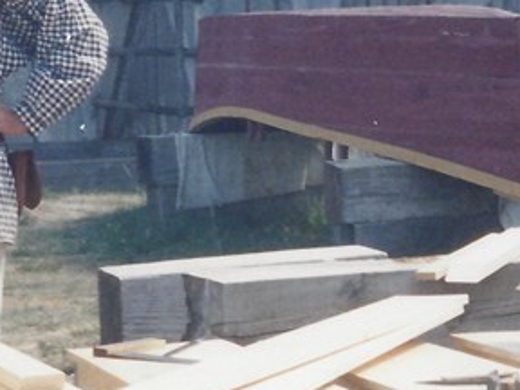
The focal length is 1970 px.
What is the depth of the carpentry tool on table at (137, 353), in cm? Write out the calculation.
Opposite edges: (91, 351), (194, 358)
Actual size ≈ 28.1 cm
Size in the image = √((194 − 91)² + (358 − 351)²) = 103 px
Depth = focal length × actual size ÷ size in the image = 1970 × 28.1 ÷ 103 = 537.4 cm
